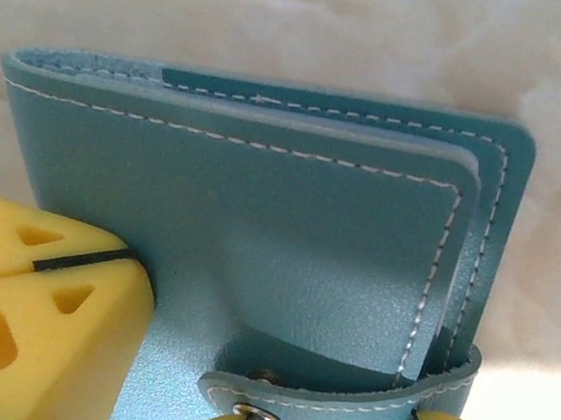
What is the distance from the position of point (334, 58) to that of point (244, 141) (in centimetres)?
1.9

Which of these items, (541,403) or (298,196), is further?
(541,403)

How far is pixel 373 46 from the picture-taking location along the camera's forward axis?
0.072m

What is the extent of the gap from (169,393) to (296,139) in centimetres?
6.3

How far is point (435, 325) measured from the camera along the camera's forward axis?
73mm

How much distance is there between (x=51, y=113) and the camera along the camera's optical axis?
0.257 feet

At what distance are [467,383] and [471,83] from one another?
0.172ft

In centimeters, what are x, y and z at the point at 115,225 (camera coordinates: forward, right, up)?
(8.5, -2.7, -0.3)

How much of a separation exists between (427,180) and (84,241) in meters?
0.055

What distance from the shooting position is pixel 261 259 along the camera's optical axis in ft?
0.253

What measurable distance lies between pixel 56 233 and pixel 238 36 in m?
0.042

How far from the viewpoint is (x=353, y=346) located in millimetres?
78

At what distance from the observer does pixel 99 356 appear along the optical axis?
0.074m

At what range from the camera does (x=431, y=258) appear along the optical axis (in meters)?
0.067

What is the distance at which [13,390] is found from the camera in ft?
0.202

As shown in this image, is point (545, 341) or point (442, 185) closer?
point (442, 185)

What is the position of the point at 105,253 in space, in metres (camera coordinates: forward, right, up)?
(0.083, -0.028, -0.007)

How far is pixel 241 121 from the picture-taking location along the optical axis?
68 mm

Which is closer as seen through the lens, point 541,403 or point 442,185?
point 442,185

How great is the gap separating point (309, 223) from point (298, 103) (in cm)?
1.9

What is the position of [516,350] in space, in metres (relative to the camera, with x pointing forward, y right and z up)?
(0.089, 0.046, -0.027)
